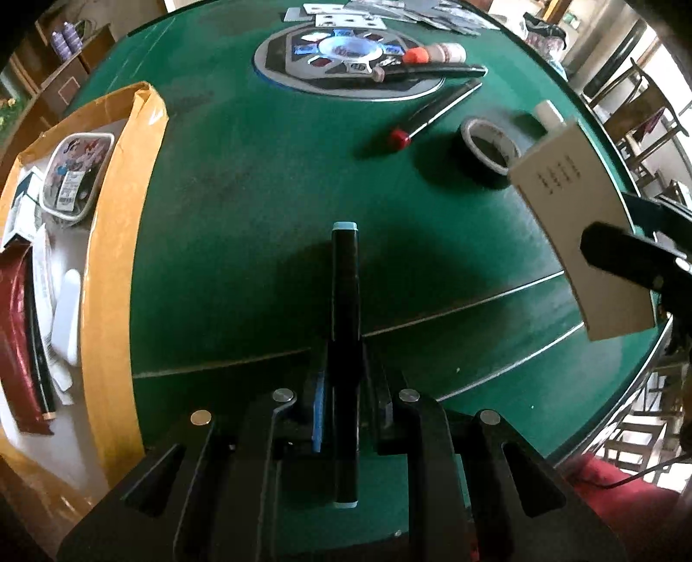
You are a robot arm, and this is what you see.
**Question:** does the camera sit more than 0.03m from the spot at pixel [320, 422]
Reply YES or NO.
**Answer:** YES

**Question:** Is the gap between the camera and the spot at pixel [252, 304] smaller than 0.08m? Reply YES or NO.
**Answer:** NO

**Question:** Which of these two is further from the camera: the spot at pixel [225, 261], the spot at pixel [189, 82]?
**Answer:** the spot at pixel [189, 82]

**Question:** What's the depth of the spot at pixel [146, 208] in this frame?
**Answer:** approximately 0.141m

**Question:** Find the distance between the spot at pixel [471, 291] and the camera.
**Answer:** approximately 0.145m

